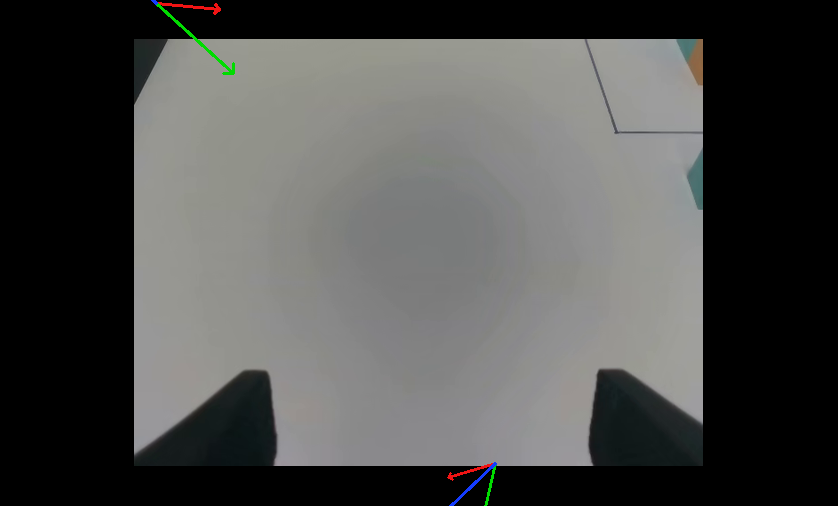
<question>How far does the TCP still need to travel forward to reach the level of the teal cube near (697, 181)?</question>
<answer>306 millimeters</answer>
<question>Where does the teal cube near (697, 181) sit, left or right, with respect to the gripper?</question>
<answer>right</answer>
